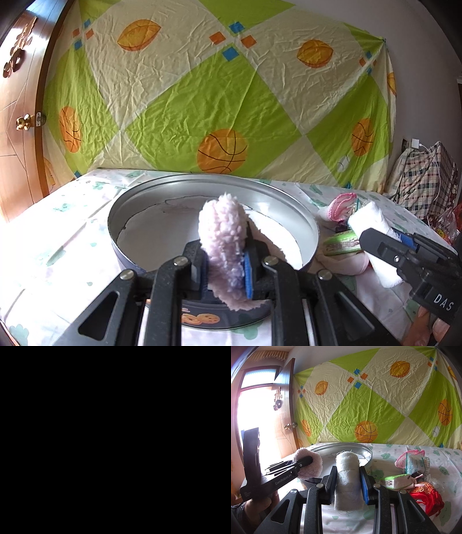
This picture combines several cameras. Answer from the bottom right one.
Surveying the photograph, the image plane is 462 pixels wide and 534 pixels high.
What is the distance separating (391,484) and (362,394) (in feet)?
1.563

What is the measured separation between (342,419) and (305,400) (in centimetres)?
43.6

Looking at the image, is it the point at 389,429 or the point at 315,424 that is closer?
the point at 389,429

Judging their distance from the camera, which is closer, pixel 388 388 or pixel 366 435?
pixel 388 388

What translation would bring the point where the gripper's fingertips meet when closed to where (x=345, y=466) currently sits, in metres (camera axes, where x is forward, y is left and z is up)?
(-0.025, 0.004, 0.012)

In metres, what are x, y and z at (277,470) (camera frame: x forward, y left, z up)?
(0.115, 0.122, -0.043)

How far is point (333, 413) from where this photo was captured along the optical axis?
0.574 m

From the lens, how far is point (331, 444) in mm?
423

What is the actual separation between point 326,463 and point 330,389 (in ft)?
1.601

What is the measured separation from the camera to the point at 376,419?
46.5 cm

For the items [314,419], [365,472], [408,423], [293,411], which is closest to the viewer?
[365,472]

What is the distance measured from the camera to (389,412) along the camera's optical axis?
1.361 ft

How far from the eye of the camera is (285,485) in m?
0.224

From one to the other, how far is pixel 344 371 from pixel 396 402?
1.262 ft

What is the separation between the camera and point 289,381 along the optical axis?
0.619m

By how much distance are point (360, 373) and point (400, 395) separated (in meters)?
0.263

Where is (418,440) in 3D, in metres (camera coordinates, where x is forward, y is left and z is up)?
(0.397, -0.418, 0.028)

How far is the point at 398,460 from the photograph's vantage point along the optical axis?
0.703ft

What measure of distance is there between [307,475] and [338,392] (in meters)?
0.528

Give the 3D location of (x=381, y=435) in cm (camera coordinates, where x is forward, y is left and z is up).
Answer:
(49.7, -20.0, 5.8)

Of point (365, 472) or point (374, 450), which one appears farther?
point (374, 450)

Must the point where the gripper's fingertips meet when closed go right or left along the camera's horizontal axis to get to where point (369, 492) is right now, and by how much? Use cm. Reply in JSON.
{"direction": "right", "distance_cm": 1.9}

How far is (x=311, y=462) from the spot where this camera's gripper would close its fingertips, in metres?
0.101

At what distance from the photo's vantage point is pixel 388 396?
383mm

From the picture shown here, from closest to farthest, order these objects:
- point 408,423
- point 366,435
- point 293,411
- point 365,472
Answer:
point 365,472 → point 408,423 → point 366,435 → point 293,411

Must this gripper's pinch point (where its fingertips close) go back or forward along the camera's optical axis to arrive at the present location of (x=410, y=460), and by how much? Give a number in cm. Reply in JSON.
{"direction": "forward", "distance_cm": 2.8}

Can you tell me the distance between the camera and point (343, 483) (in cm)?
9.2
